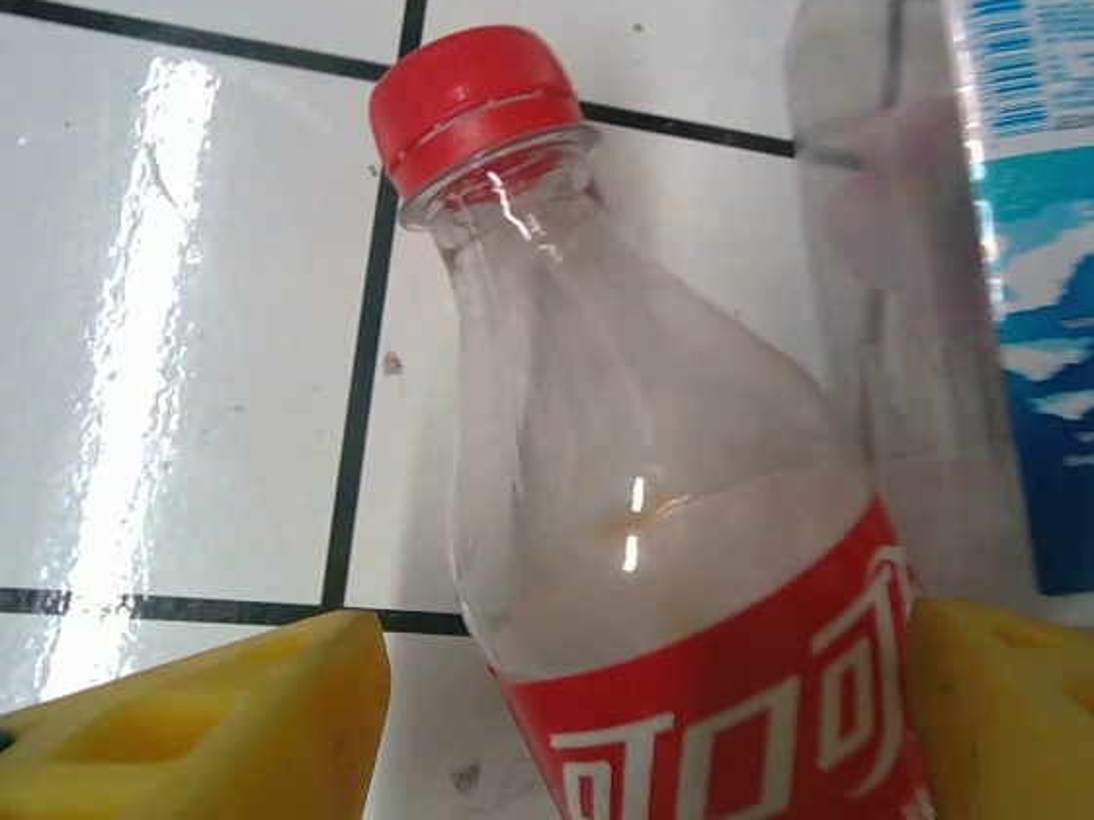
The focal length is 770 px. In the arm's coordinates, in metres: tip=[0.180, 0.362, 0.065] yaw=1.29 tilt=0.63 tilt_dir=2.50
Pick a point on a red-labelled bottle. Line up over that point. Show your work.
Red-labelled bottle: at (684, 576)
Spot straight below the gripper: (641, 644)
Error right in the image ≈ 0.004 m
Error up in the image ≈ 0.008 m
Image right, in the arm's axes = (cos(yaw), sin(yaw)) = (cos(1.29), sin(1.29)) = (0.277, 0.961)
Image up, in the arm's axes = (-sin(yaw), cos(yaw)) = (-0.961, 0.277)
Move = error right × image right + error up × image up = 0.004 × (0.277, 0.961) + 0.008 × (-0.961, 0.277) = (-0.007, 0.006) m
New position = tip + move = (0.180, 0.362) + (-0.007, 0.006) = (0.173, 0.368) m
Length of the move = √((-0.007)² + 0.006²) = 0.009 m
Lined up to begin with (within 0.02 m)? 0.009 < 0.02, so yes
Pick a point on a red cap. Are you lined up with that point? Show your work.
Red cap: at (489, 86)
Spot straight below the gripper: (641, 644)
Error right in the image ≈ -0.018 m
Error up in the image ≈ 0.070 m
Image right, in the arm's axes = (cos(yaw), sin(yaw)) = (cos(1.29), sin(1.29)) = (0.277, 0.961)
Image up, in the arm's axes = (-sin(yaw), cos(yaw)) = (-0.961, 0.277)
Move = error right × image right + error up × image up = -0.018 × (0.277, 0.961) + 0.070 × (-0.961, 0.277) = (-0.072, 0.002) m
New position = tip + move = (0.180, 0.362) + (-0.072, 0.002) = (0.108, 0.364) m
Length of the move = √((-0.072)² + 0.002²) = 0.072 m
Lined up (within 0.02 m)? 0.072 ≥ 0.02, so no
